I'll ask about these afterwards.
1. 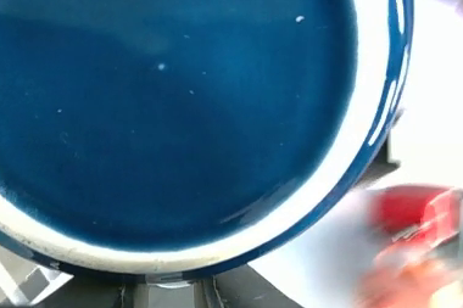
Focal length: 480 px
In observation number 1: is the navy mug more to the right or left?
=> left
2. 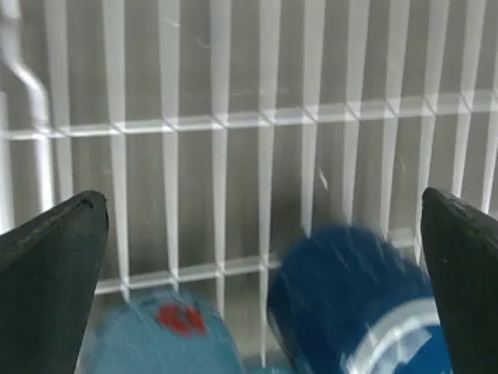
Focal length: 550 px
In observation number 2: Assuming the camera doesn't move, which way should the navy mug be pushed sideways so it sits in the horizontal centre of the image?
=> left
